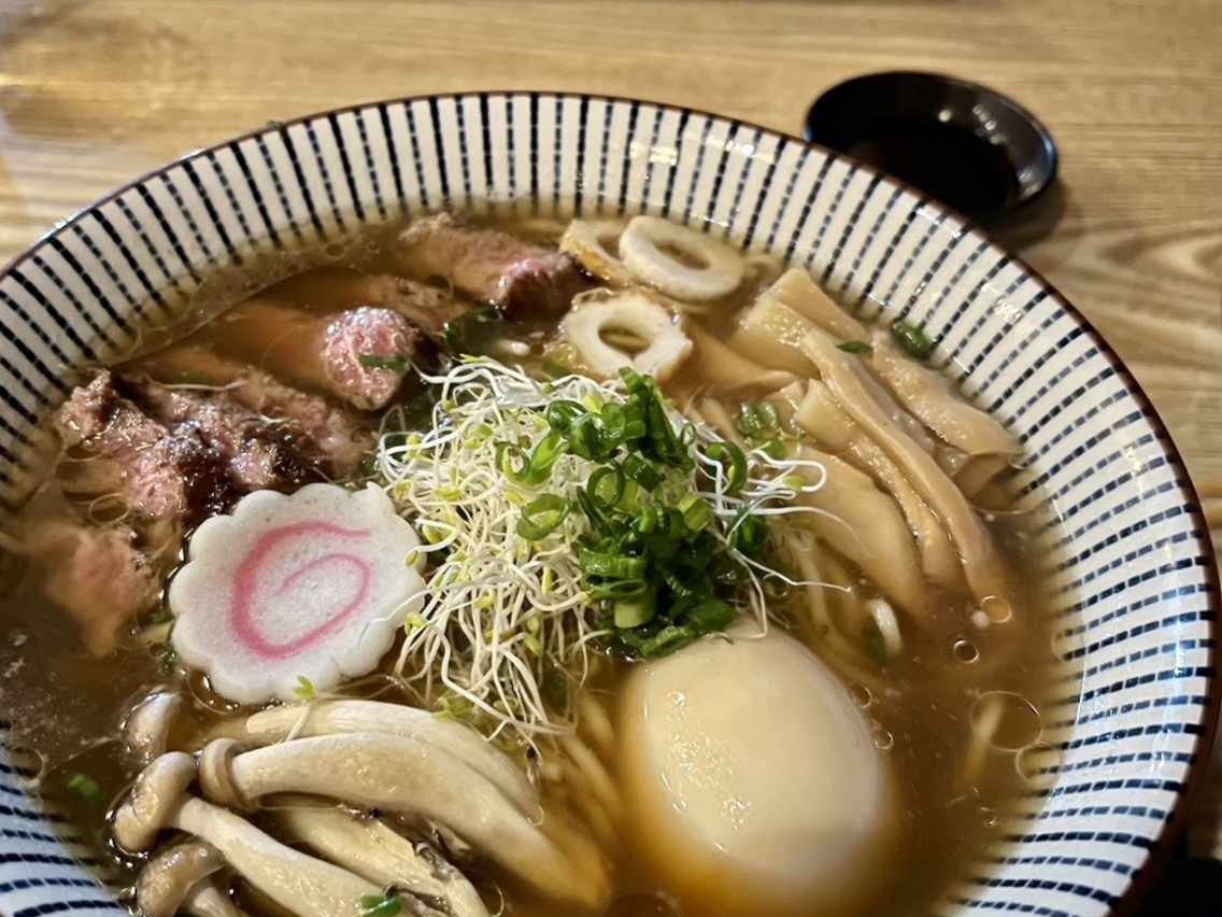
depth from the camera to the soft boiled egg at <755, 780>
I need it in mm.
Depth: 277 millimetres.
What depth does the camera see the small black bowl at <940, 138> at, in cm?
About 42.2 centimetres from the camera.
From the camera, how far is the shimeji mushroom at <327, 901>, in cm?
26.7 centimetres, roughly.
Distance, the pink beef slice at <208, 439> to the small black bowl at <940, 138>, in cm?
Straight line: 20.0 centimetres.
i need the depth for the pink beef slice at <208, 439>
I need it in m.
About 0.322 metres from the camera.
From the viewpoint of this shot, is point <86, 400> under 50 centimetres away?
Yes.
